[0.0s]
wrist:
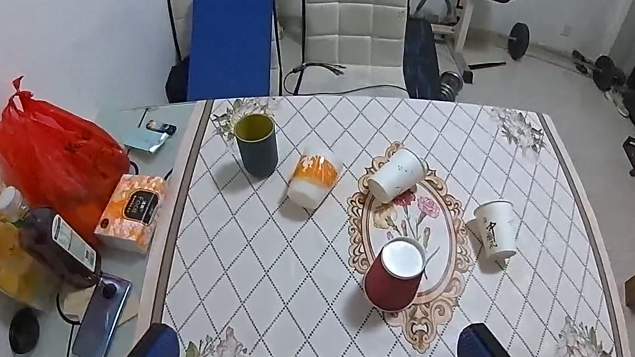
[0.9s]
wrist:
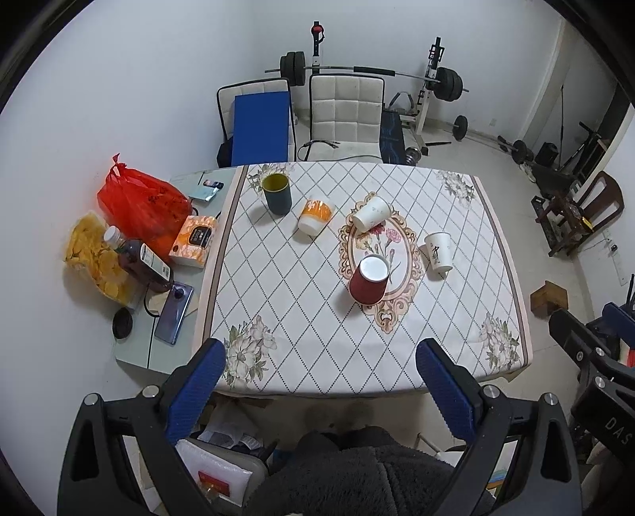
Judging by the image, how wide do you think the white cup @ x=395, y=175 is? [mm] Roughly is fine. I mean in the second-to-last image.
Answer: 62 millimetres
